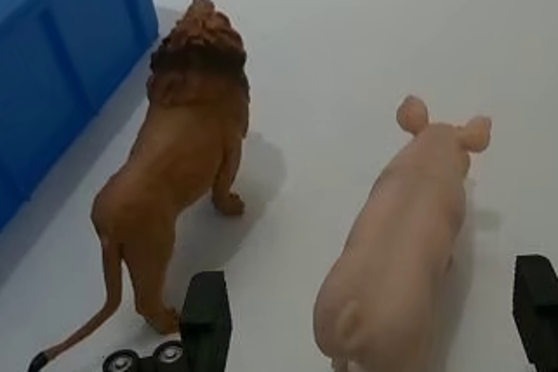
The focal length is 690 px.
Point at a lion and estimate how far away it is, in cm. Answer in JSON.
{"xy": [186, 152], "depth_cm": 20.6}
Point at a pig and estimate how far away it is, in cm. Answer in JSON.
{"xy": [376, 308], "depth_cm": 16.8}
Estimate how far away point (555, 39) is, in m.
0.313
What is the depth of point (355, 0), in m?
0.341
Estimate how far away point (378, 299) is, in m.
0.169
